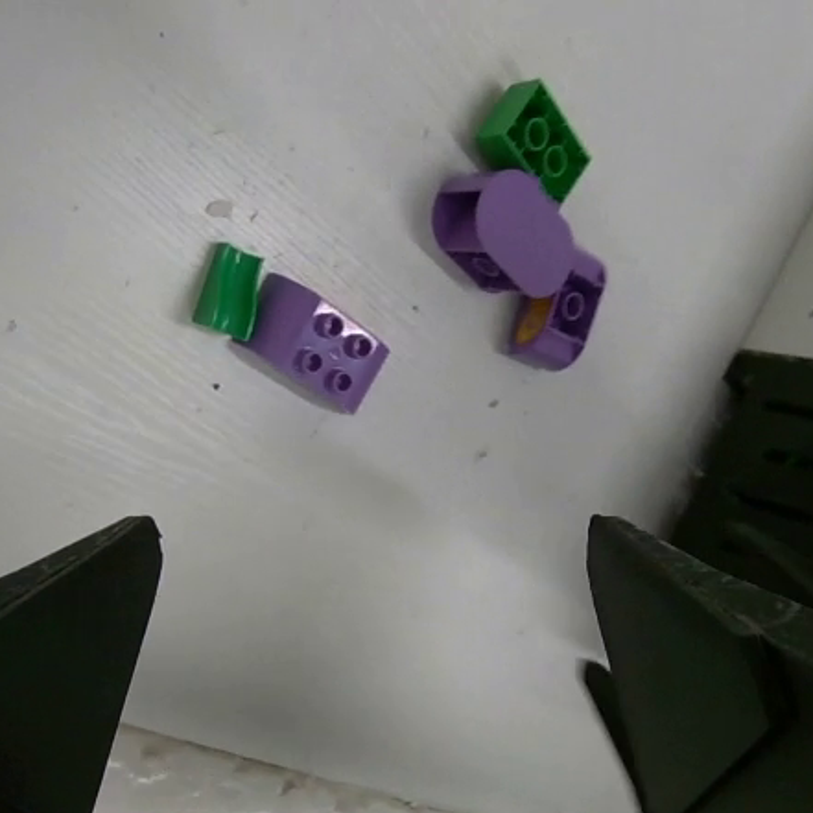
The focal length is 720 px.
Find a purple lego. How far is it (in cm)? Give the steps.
Position in the image: (498, 225)
Endpoints: (455, 180), (561, 285)
Size in the image = √((561 - 455)² + (285 - 180)²) = 149 px
True size ≈ 6.7 cm
Distance from the camera = focal length × true size / size in the image = 720 × 6.7 / 149 = 32.4 cm
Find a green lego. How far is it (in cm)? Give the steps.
Position in the image: (229, 299)
Endpoints: (220, 330), (246, 253)
Size in the image = √((246 - 220)² + (330 - 253)²) = 81 px
True size ≈ 3.0 cm
Distance from the camera = focal length × true size / size in the image = 720 × 3.0 / 81 = 26.7 cm
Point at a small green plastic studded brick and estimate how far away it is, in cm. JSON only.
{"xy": [528, 137], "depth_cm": 30.8}
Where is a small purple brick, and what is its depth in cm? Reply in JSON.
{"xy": [552, 327], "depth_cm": 34.8}
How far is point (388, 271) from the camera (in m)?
0.311
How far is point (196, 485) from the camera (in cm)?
28.5
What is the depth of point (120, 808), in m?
0.299
